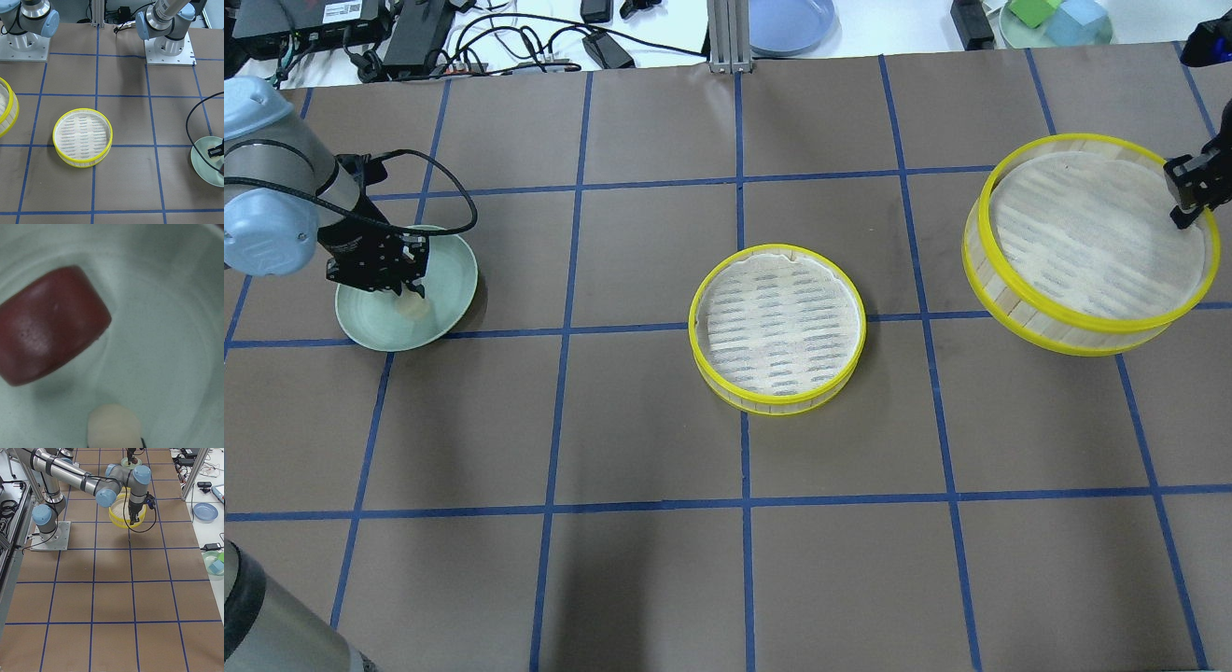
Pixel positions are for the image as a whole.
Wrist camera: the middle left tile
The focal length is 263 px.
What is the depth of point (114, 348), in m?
0.151
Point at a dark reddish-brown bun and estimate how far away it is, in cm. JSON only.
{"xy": [42, 332], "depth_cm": 10.8}
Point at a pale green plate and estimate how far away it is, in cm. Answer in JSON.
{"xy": [196, 355], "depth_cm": 15.3}
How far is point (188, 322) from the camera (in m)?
0.147
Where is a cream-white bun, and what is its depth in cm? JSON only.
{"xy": [113, 431], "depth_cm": 14.0}
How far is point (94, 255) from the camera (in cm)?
13.3
